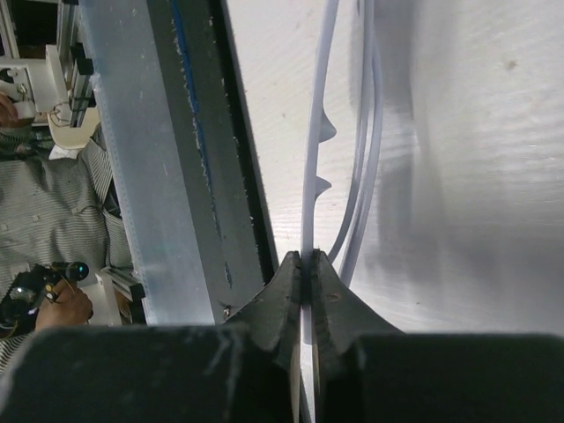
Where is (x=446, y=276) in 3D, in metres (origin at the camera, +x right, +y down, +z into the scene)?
(0.067, 0.026, 0.149)

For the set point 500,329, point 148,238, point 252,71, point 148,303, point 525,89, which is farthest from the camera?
point 148,303

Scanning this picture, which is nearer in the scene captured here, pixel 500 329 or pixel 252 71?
pixel 500 329

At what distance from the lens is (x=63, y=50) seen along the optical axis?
0.875 metres

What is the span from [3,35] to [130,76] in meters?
2.316

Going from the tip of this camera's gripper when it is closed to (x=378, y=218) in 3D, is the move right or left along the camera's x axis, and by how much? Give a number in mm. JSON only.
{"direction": "right", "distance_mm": 35}

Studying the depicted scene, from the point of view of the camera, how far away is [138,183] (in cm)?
58.6

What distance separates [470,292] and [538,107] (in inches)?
2.80

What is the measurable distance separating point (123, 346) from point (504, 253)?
0.431ft

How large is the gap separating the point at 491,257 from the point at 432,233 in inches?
1.01

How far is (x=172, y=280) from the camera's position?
1.758 ft

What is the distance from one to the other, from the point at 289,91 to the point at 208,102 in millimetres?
127

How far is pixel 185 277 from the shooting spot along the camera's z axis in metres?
0.477

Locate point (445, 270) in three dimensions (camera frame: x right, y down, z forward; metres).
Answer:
(0.067, 0.024, 0.149)

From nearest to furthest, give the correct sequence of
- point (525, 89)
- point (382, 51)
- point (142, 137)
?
point (525, 89), point (382, 51), point (142, 137)

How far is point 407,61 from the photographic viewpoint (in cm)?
14.6

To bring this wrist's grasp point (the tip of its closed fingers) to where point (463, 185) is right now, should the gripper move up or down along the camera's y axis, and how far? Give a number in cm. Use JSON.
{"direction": "up", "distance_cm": 2.9}

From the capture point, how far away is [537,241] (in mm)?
117

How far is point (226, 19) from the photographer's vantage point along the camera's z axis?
0.863 feet

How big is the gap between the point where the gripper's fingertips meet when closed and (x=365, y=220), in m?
0.045

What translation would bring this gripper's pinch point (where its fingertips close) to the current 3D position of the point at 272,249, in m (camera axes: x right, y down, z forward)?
(-0.017, 0.009, 0.137)

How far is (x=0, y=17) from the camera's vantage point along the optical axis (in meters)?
2.174

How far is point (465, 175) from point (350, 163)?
0.062 metres

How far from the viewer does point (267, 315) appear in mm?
84

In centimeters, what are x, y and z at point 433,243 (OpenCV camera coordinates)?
(6.2, 1.3, 15.2)

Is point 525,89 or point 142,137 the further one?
point 142,137

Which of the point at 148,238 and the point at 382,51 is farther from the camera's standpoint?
the point at 148,238
